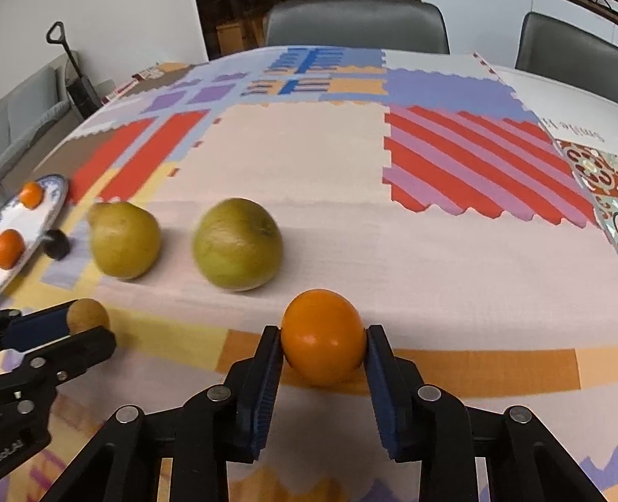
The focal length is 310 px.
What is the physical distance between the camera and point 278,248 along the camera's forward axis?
0.159 metres

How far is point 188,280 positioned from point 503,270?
0.632ft

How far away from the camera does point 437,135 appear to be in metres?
0.264

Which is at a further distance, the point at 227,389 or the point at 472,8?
the point at 472,8

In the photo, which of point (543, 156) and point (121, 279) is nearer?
point (121, 279)

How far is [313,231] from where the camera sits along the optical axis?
0.652ft

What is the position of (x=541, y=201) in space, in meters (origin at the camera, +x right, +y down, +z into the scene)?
(0.183, -0.039, 0.196)

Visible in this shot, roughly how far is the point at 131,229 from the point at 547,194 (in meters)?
0.304

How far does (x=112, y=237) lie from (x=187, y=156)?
5.86 inches

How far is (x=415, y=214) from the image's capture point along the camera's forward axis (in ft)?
0.655

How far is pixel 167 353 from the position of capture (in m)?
0.153

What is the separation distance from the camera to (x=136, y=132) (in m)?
0.355

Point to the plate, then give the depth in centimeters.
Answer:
(59, 184), 28.1 centimeters

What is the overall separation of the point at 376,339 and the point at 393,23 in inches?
24.58

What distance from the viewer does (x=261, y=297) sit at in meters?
0.171

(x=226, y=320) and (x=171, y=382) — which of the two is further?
(x=226, y=320)

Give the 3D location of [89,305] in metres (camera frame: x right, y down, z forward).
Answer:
(-0.119, 0.029, 0.137)

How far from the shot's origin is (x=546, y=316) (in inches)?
5.45
